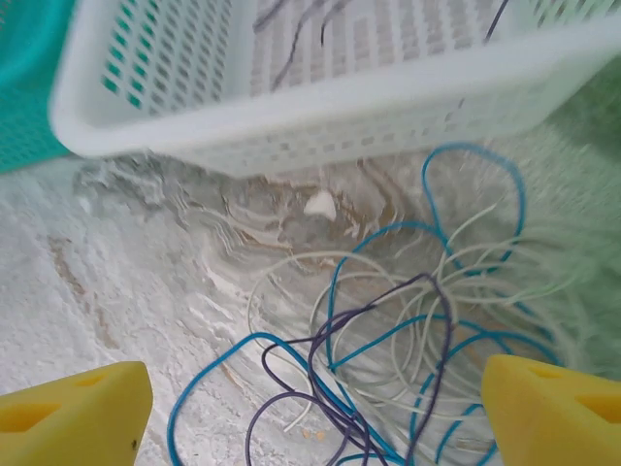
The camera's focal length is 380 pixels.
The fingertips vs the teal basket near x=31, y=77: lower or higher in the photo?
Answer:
lower
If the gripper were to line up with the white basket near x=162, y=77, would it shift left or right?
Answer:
left
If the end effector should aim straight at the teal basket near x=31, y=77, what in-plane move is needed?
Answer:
156 millimetres left; 62 millimetres up
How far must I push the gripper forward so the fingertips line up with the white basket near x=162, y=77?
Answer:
173 millimetres
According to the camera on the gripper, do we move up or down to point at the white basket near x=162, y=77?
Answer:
up
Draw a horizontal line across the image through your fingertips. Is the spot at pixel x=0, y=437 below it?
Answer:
yes
